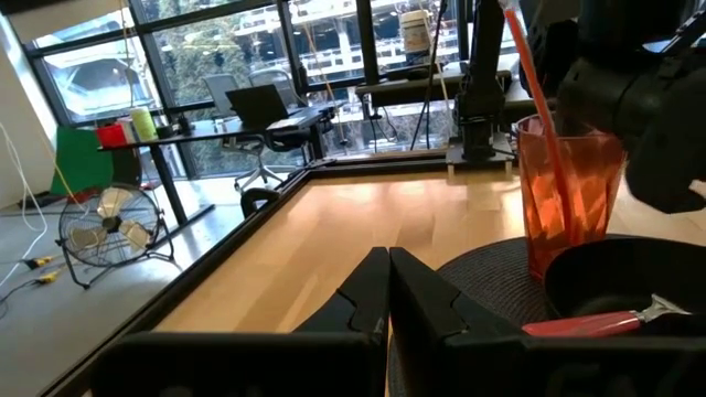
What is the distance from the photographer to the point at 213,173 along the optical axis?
3.68 meters

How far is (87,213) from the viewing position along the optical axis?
242.4 centimetres

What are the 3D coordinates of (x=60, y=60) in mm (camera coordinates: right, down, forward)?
(-3075, -1473, 3663)

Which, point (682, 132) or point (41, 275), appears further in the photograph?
point (41, 275)

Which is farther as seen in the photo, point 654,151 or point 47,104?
point 47,104

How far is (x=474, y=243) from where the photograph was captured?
18.02 inches

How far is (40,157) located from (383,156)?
14.984ft

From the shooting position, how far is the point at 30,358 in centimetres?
171.7

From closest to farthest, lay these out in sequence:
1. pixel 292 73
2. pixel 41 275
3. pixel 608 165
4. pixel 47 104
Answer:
1. pixel 608 165
2. pixel 41 275
3. pixel 292 73
4. pixel 47 104

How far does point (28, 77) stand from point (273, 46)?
2.69 meters

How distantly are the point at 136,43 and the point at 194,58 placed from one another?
0.60m

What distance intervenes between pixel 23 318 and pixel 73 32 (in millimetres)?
2944

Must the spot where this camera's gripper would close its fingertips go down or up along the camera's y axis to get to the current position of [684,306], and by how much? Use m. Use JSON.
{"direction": "down", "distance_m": 0.068}

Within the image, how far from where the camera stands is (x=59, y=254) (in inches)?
113.03

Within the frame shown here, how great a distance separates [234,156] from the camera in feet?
11.68

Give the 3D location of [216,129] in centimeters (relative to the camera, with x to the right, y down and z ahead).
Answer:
(-90.6, -47.0, 231.0)

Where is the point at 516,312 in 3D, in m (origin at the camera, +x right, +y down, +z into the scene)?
(0.148, 0.102, 0.328)

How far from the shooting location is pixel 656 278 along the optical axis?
0.31 m

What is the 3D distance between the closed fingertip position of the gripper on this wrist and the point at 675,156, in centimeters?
17.4

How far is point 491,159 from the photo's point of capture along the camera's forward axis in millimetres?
691

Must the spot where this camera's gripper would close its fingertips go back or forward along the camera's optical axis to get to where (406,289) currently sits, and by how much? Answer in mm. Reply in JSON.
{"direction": "back", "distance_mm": 31}

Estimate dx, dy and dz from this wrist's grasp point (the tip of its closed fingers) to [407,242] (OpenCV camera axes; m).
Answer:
(0.060, 0.036, 0.377)

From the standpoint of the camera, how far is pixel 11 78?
3.56 meters

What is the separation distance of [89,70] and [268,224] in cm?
425.2

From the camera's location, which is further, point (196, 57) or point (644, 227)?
point (196, 57)

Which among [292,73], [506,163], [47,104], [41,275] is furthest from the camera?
[47,104]

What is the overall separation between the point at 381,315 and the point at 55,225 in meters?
4.49
